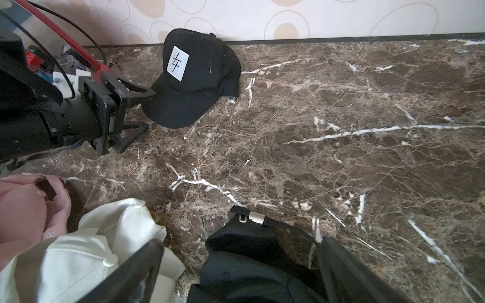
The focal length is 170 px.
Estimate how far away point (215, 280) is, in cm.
18.7
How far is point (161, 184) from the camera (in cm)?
30.9
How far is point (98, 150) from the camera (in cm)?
28.4
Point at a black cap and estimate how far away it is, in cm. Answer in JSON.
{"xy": [201, 74], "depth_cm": 32.6}
